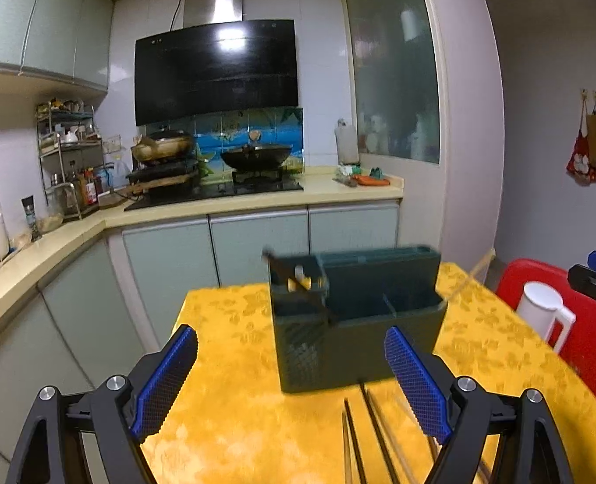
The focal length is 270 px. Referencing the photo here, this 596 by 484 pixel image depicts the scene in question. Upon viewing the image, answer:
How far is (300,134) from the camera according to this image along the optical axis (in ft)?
4.678

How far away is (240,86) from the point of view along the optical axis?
1.166 metres

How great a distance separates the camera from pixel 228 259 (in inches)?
39.76

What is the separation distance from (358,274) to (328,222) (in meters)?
0.736

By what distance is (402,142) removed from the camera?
39.41 inches

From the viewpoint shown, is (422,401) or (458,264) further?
(458,264)

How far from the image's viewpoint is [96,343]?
701 millimetres

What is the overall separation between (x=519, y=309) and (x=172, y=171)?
1.284 meters

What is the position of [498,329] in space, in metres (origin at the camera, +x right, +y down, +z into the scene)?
(0.369, 0.152, 0.375)

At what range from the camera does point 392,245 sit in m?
1.110

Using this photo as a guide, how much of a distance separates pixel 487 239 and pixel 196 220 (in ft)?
3.622

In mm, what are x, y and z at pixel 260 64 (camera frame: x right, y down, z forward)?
(-176, -896, 1139)

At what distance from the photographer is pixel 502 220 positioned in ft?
6.002

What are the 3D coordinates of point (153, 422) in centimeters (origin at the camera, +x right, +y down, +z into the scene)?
(-4.5, 5.5, 6.1)

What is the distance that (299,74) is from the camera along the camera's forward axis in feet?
4.277

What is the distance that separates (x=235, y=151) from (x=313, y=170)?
0.576m

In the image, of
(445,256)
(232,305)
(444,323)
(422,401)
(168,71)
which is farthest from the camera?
(168,71)

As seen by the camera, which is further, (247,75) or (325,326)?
(247,75)

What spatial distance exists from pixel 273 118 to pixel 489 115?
1.071 meters

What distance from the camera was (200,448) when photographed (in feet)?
0.737

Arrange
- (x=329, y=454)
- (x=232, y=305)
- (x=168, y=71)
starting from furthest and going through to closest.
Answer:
(x=168, y=71) > (x=232, y=305) > (x=329, y=454)

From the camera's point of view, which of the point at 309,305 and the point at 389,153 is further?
the point at 389,153

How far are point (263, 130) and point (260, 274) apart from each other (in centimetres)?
81.1
